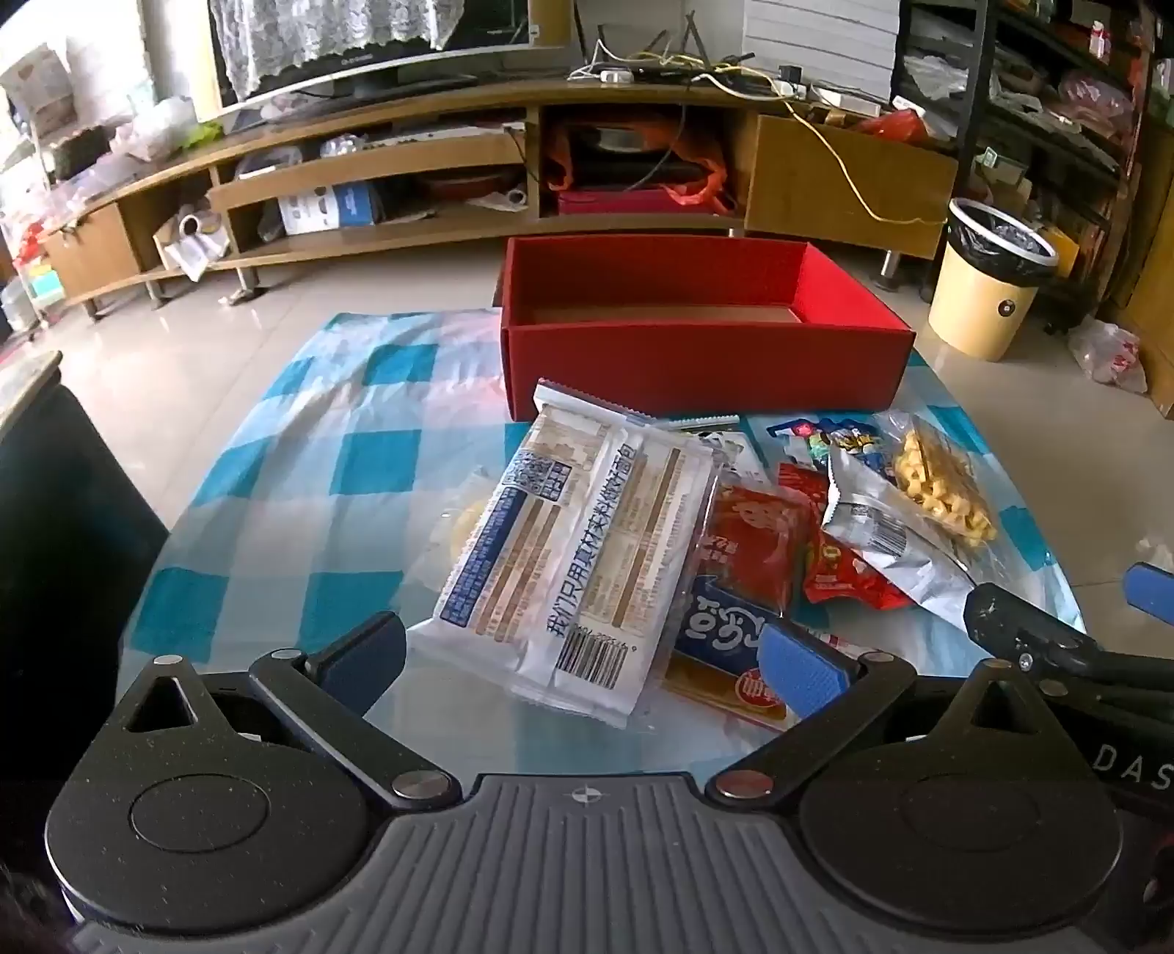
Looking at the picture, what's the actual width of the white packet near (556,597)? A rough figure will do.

0.09 meters

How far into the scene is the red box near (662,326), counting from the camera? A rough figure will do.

0.31 meters

